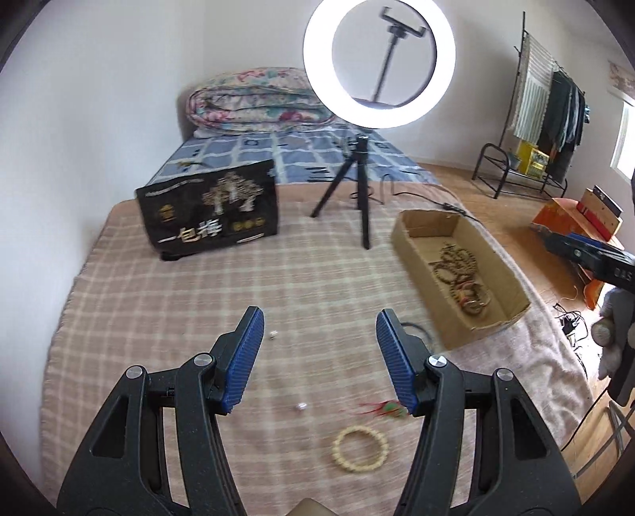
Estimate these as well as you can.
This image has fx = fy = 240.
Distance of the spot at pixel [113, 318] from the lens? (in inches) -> Estimated at 10.7 inches.
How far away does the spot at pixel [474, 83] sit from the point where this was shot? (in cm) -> Roughly 136.6 centimeters from the viewpoint.
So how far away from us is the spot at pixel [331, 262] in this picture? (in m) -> Roughly 0.413 meters from the viewpoint.
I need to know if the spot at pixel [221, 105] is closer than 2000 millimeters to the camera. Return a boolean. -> true
